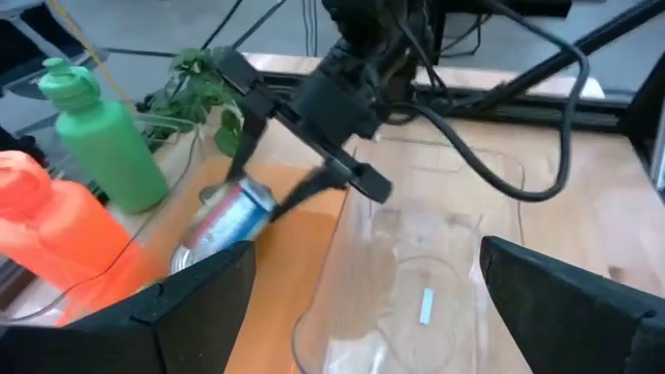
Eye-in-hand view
Query: How far left or right of the fingertips is the silver tin can at (x=232, y=218)? Roughly is fine.
Result: Left: 10 cm
Query: How far are you from the bottle at (x=96, y=128)? Measure from the fingertips. Roughly is fine.
Result: Roughly 37 cm
